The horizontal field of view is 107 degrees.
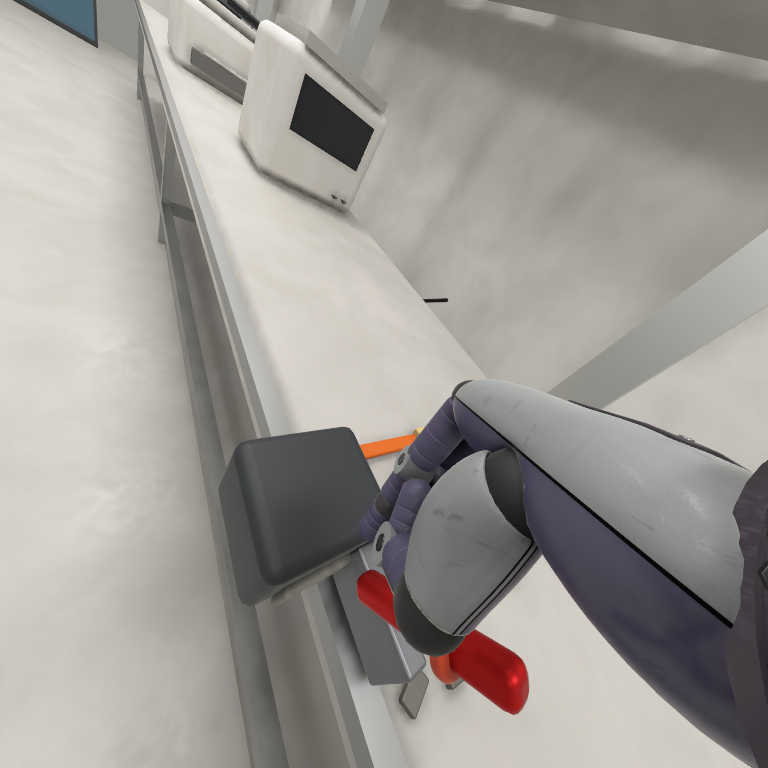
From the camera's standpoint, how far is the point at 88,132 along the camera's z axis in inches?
94.62

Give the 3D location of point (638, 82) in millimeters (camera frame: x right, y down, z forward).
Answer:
(1273, -1508, 1403)

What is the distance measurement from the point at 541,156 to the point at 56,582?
287.6cm

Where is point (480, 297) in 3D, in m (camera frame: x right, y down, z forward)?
(0.697, -0.625, 2.027)

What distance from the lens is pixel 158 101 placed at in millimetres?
3867

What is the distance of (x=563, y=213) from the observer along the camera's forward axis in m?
1.65

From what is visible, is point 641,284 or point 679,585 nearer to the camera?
point 679,585

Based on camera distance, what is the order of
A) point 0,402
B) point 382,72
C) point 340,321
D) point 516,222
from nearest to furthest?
point 340,321 < point 0,402 < point 516,222 < point 382,72

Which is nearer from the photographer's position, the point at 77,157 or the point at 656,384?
the point at 656,384

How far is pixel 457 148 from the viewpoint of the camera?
2148 millimetres

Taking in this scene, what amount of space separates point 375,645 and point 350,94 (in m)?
1.78

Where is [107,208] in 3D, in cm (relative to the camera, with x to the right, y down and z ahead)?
(-187.7, -119.1, 190.4)

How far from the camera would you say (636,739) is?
0.44 metres

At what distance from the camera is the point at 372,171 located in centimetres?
286.0

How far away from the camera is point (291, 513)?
0.24 metres

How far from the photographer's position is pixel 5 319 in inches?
45.09

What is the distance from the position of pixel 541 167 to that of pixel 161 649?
279.8 cm

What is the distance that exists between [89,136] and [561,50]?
3.61 metres

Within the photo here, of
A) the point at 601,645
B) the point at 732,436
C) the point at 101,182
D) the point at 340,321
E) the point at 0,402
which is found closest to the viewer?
the point at 601,645

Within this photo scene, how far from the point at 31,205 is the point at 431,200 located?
8.381 ft

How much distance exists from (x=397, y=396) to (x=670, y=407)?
147.1cm

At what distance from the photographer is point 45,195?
1689mm

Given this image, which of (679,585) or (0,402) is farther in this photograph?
(0,402)
